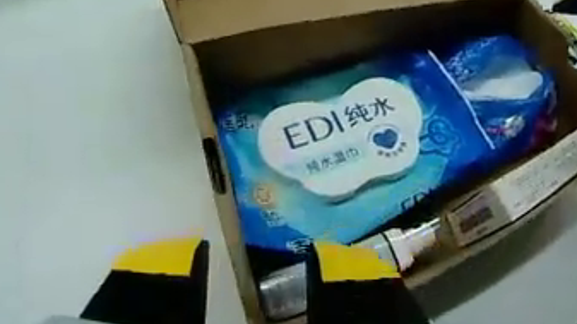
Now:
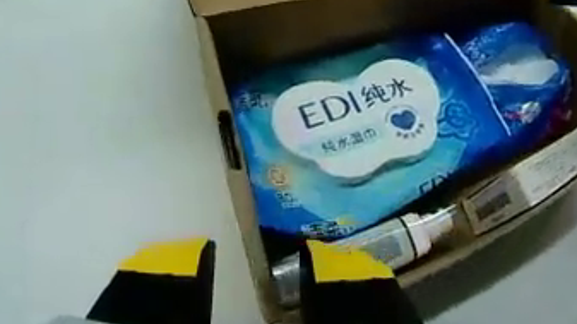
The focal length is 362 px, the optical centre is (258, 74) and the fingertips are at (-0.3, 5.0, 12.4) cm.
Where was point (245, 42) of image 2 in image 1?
[230, 65]
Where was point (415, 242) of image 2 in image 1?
[397, 257]
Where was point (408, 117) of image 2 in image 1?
[390, 136]
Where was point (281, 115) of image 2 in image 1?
[266, 136]
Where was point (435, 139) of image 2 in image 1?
[417, 156]
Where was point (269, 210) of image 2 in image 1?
[255, 228]
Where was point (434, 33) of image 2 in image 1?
[417, 50]
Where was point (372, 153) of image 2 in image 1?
[355, 172]
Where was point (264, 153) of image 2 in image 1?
[250, 172]
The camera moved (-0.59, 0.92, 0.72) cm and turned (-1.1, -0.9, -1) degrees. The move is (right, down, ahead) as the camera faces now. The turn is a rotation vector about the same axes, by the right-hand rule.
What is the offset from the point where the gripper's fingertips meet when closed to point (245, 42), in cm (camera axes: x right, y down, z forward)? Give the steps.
In image 1: (230, 65)
Lens distortion: small
Without the rotation = (230, 65) rotated by (1.1, 0.9, 1) degrees = (236, 58)
Shift in y = 58 - 42 = 16 px
Pixels from centre = 58 - 74 = -16 px
Depth = (focal length * move down - pixels from centre * move ahead) / shift = (362 * 0.92 - (-16) * 0.72) / 16 = (333.04 - (-11.52)) / 16 = 344.56 / 16 = 21.5 cm
Right of the camera = (x - centre x) * depth / focal length = (245 - 258) * 21.5 / 362 = -0.8 cm
Down from the camera = (y - centre y) * depth / focal length = (42 - 74) * 21.5 / 362 = -1.9 cm
From the fingertips = (right, down, depth) - fingertips = (-0.8, -1.9, 21.5) - (-0.3, 5.0, 12.4) = (-0.5, -6.9, 9.1) cm
Would closing now pinch that exact spot? no
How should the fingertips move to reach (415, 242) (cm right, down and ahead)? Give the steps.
In image 1: (397, 257)
Lens distortion: too large to triangulate
Depth by eye ≈ 17.0 cm
Right of the camera ≈ 8.6 cm
Down from the camera ≈ 9.2 cm
From the fingertips = (right, down, depth) - fingertips = (8.6, 9.2, 17.0) - (-0.3, 5.0, 12.4) = (8.9, 4.2, 4.6) cm
Would closing now pinch that exact spot? no
